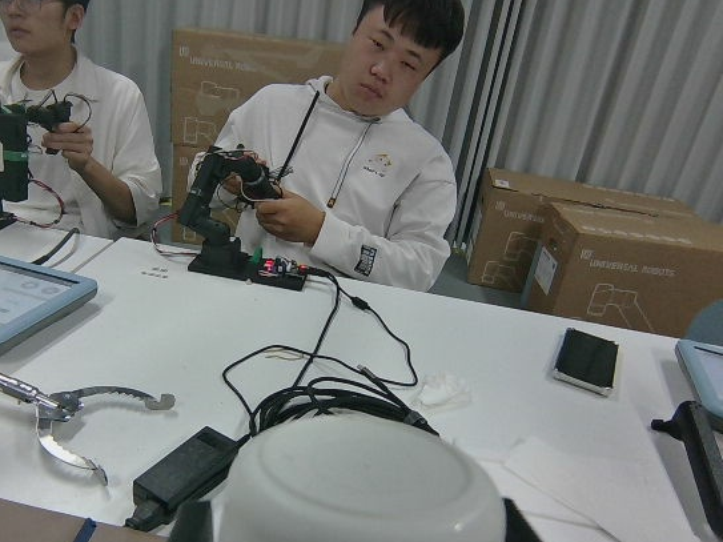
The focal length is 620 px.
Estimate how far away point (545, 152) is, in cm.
300.9
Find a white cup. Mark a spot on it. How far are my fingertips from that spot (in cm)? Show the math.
Where the fingertips would meet: pixel (345, 529), depth ≈ 16.0 cm
White cup: pixel (360, 522), depth ≈ 10.5 cm
Forward = object depth - fingertip depth = 10.5 - 16.0 = -5.5 cm
Right of the fingertips ≈ -0.1 cm
Down from the fingertips ≈ -2.1 cm
Total distance = √(forward² + right² + down²) = √((-5.5)² + (-0.1)² + (-2.1)²) = 5.9 cm
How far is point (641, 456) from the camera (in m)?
0.740
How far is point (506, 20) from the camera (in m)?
2.777
